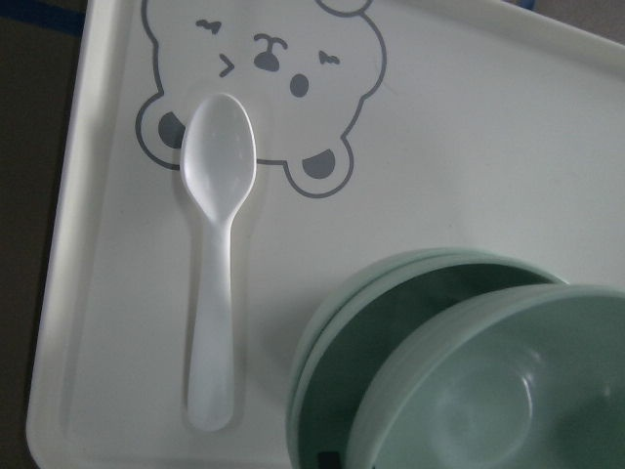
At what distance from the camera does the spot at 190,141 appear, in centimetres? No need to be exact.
20 cm

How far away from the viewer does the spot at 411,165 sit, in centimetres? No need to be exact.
23 cm

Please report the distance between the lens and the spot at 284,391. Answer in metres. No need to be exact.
0.23 m

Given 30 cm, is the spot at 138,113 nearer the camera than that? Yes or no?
yes

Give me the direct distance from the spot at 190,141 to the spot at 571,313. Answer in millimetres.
170 mm

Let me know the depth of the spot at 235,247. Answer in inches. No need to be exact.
9 in

